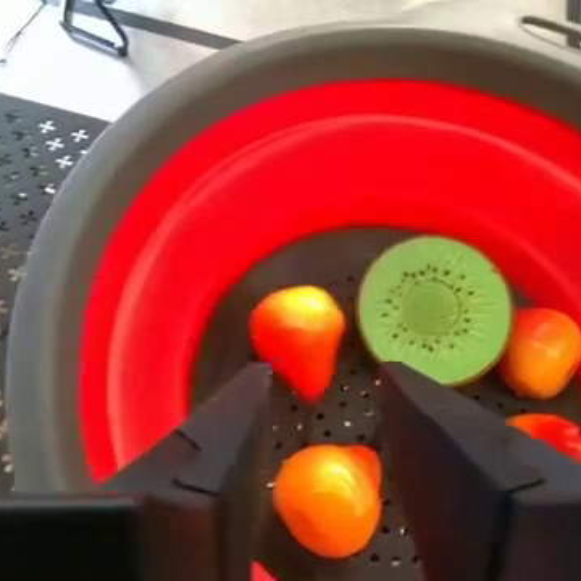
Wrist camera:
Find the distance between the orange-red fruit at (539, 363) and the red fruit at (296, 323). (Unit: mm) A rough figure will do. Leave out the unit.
77
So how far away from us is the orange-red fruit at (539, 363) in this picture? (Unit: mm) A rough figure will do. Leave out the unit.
162
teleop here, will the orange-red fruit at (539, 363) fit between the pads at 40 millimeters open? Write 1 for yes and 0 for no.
1
